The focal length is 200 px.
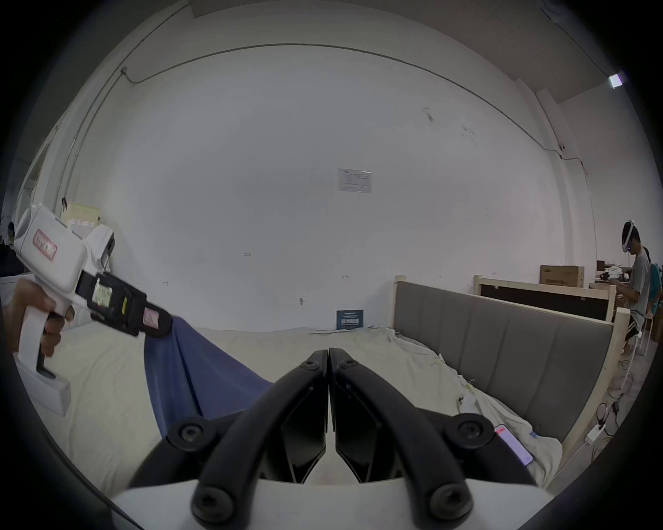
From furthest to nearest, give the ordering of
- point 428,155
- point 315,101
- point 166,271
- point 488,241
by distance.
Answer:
point 488,241
point 428,155
point 315,101
point 166,271

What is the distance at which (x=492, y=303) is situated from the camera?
46.7 cm

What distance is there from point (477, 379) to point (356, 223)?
1.058m

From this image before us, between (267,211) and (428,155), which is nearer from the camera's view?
(267,211)

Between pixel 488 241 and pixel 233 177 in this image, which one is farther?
pixel 488 241

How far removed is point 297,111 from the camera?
114.4 cm

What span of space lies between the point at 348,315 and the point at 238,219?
92.8 cm

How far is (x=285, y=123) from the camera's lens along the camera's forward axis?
1134mm

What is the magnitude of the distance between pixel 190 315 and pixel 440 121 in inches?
102.71

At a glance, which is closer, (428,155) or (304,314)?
(304,314)

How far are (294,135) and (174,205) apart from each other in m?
0.966

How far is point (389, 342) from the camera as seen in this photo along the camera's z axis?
88.5 cm

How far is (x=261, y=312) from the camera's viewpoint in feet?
3.765

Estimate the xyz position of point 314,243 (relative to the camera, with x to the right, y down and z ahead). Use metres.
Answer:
(-0.111, -0.138, 1.195)

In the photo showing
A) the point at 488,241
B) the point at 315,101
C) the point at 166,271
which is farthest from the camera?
the point at 488,241

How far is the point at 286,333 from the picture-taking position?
1.092 m

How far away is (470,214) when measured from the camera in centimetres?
138.6

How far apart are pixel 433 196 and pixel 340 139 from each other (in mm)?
813

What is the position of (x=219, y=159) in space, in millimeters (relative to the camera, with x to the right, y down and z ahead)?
(-767, -721, 1074)

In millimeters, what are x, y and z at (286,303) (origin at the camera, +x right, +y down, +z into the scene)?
(-279, 231, 1173)

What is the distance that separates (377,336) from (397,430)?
103.9 cm

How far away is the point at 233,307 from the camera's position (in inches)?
44.04

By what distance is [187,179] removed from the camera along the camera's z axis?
104.0cm
